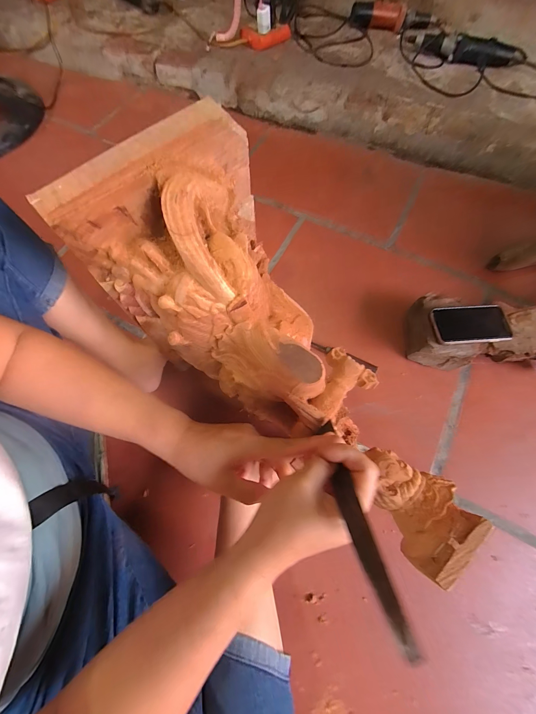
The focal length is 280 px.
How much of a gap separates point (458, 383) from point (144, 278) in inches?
24.90

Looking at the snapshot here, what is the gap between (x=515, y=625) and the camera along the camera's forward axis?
0.446 m

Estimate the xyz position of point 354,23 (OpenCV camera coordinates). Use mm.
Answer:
(312, -1202, 1006)

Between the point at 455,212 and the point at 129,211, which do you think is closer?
the point at 129,211

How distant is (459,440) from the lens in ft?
1.826

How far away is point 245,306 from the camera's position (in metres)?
0.309

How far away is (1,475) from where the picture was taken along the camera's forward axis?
20.9 cm

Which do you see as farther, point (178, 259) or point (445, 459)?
point (445, 459)

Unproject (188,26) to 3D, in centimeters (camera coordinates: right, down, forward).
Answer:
(-28.4, -118.1, 100.0)

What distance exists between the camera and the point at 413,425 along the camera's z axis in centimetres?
56.8

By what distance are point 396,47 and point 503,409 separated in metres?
1.246

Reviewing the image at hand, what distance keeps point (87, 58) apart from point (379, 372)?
1434 millimetres

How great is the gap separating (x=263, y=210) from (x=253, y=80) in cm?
48.6

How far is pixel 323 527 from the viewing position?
199 millimetres

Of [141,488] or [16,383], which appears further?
[141,488]

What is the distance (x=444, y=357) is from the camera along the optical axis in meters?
0.563

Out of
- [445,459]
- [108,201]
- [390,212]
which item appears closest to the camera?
[108,201]

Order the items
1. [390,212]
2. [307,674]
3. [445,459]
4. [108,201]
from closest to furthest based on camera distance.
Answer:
1. [108,201]
2. [307,674]
3. [445,459]
4. [390,212]

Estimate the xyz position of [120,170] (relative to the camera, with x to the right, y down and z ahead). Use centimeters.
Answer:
(-13.3, -16.9, 25.3)

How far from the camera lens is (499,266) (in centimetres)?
68.5

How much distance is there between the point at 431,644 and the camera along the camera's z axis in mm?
435

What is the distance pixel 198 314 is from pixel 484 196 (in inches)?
35.38

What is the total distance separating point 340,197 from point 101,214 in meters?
0.703
